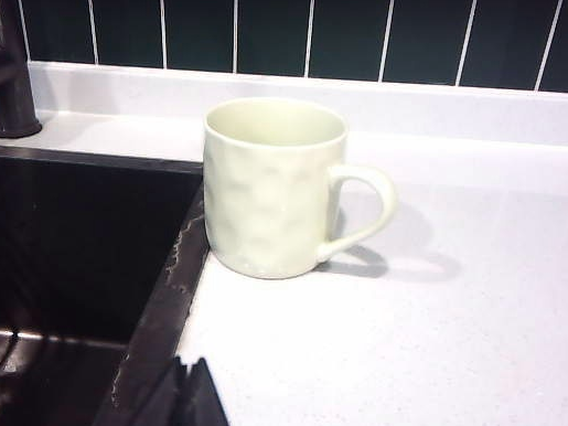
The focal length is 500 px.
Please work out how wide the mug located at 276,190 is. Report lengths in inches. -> Roughly 4.4 inches
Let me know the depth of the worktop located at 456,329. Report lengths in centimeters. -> Roughly 27.8 centimeters
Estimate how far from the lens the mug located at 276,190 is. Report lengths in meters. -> Roughly 0.277 meters
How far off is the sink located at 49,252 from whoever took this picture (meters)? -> Roughly 0.488 meters
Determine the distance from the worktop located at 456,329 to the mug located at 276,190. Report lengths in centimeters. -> Roughly 12.5 centimeters
